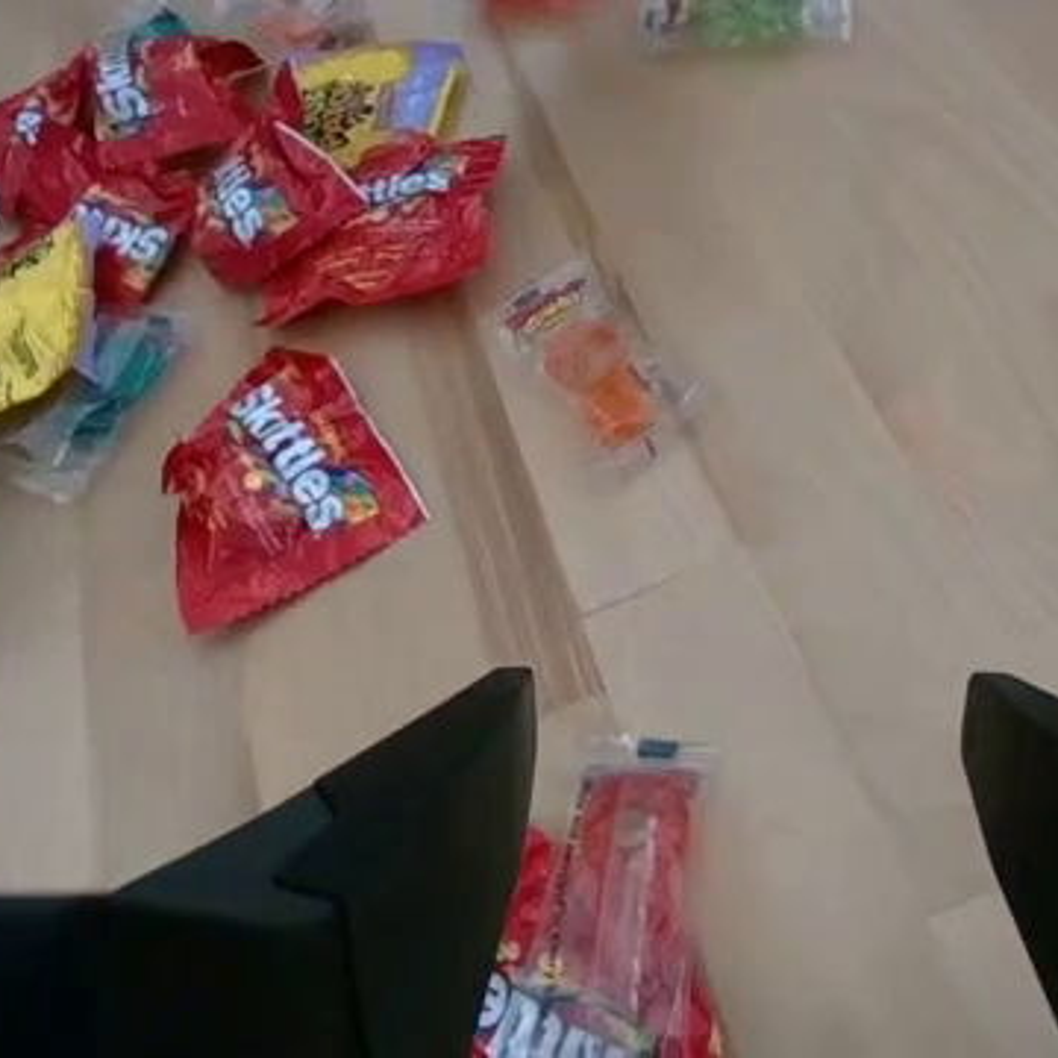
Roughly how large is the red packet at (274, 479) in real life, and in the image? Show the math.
Real size ~ 6.4 cm
Edge pixels: (176, 539), (373, 421)
Size in pixels = sqrt((373 - 176)**2 + (539 - 421)**2) = 230 px
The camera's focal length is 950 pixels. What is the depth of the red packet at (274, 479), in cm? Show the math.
Depth = focal length * real size / size in pixels = 950 * 6.4 / 230 = 26.4 cm
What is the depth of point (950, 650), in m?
0.222
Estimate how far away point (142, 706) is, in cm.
26.1
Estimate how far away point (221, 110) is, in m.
0.343
